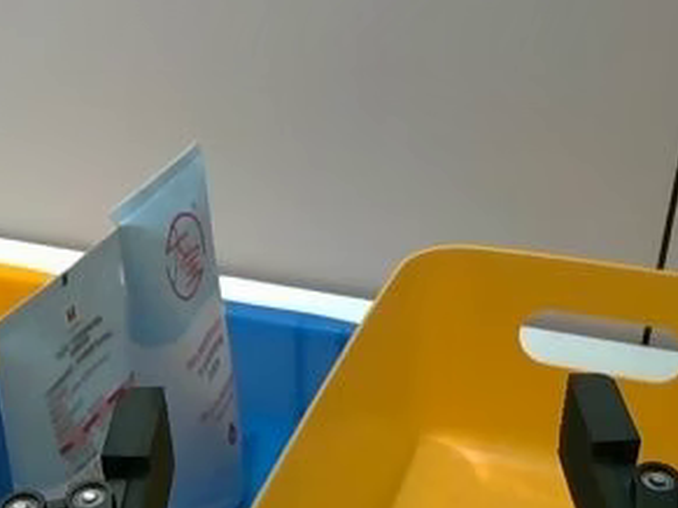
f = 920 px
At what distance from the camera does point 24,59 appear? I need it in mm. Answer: About 640 mm from the camera.
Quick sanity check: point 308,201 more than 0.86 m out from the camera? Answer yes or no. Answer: no
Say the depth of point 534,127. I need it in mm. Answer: I'd estimate 553 mm.
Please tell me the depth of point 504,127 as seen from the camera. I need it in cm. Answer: The depth is 56.0 cm.
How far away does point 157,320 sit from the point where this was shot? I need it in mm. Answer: 376 mm, roughly.
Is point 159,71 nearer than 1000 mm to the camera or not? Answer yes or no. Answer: yes
